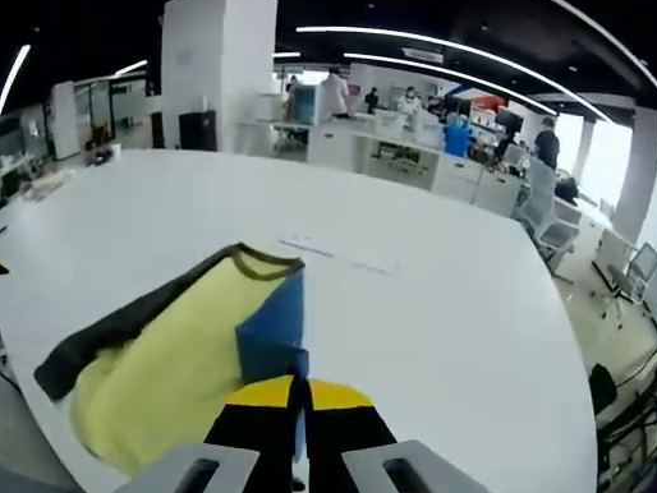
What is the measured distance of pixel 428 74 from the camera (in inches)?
210.87

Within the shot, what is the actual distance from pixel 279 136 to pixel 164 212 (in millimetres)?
3831

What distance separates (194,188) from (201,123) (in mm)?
2051

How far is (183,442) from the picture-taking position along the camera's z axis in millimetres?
192

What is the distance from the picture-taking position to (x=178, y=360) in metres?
0.288

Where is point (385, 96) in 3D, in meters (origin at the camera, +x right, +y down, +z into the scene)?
(1.413, -3.543, 5.627)

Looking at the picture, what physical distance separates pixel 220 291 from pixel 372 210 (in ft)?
1.659

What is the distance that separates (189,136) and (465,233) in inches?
107.67

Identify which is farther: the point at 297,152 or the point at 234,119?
the point at 297,152

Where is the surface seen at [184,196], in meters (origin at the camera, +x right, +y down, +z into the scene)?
(-0.443, -0.164, 0.752)

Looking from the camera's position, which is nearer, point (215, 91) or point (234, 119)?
point (215, 91)

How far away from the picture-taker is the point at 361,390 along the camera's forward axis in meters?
0.304

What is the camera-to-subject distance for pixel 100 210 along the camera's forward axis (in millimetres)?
639

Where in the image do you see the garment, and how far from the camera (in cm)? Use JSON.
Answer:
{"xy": [171, 360], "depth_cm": 28.3}

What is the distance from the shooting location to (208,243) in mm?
543

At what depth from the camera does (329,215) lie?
0.710 metres

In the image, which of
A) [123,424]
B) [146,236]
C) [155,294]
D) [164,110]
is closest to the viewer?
[123,424]

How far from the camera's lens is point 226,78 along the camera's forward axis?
231.4 centimetres
